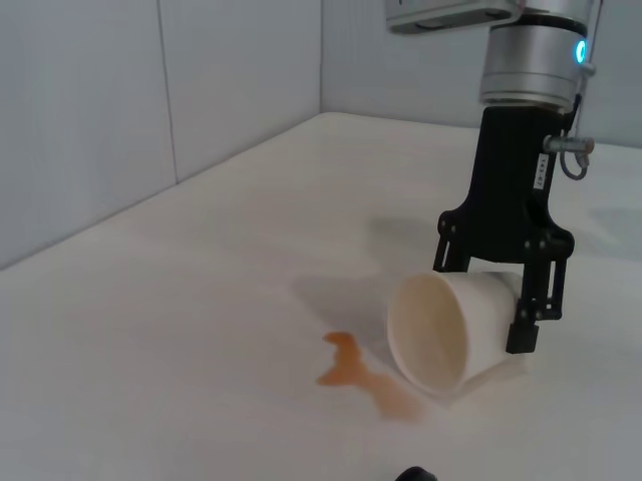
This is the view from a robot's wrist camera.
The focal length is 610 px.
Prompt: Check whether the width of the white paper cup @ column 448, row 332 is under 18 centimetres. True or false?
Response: True.

